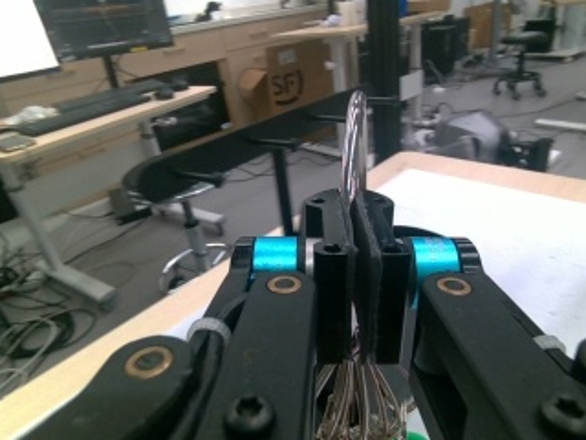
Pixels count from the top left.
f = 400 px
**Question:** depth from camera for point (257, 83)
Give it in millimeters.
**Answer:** 2448 mm

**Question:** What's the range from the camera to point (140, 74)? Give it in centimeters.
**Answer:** 221.6 cm

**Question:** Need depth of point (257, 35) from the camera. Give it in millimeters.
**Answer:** 2640 mm

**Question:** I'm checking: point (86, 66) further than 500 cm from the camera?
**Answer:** No

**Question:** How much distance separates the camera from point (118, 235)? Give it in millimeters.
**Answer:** 1981 mm

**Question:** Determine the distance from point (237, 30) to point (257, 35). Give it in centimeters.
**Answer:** 15.8 cm

